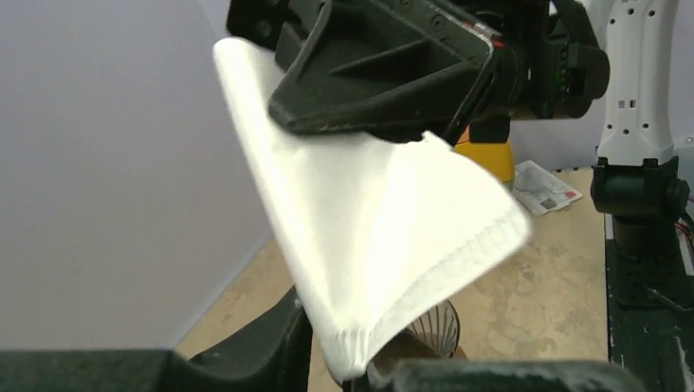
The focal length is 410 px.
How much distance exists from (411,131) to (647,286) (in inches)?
19.02

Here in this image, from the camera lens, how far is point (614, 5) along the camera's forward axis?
0.40 metres

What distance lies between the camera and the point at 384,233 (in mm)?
93

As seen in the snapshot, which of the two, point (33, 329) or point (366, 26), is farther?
point (33, 329)

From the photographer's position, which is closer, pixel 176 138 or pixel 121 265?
pixel 121 265

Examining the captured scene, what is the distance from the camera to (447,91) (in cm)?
13.9

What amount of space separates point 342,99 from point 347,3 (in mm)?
77

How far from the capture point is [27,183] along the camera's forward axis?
630 millimetres

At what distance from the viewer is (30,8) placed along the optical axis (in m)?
0.66

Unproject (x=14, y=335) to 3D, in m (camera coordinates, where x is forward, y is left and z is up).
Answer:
(0.597, 0.490, -0.206)

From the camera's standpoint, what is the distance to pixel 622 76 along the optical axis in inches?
16.40

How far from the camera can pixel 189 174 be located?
874 mm

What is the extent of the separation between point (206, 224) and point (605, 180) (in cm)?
74.7

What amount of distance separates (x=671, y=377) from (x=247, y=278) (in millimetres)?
730

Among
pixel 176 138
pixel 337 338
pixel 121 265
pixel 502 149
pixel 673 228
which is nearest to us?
pixel 337 338

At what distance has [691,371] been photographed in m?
0.38

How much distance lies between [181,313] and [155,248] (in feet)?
0.47

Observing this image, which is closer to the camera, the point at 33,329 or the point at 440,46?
the point at 440,46

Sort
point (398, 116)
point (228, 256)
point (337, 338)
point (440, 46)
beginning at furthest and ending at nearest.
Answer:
point (228, 256) > point (440, 46) > point (398, 116) > point (337, 338)

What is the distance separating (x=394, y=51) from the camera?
145 millimetres

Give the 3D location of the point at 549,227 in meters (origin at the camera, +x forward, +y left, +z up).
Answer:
(0.635, -0.321, -0.051)

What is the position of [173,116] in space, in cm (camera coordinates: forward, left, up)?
(85.8, 35.9, 16.4)

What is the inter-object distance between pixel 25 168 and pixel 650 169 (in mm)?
842
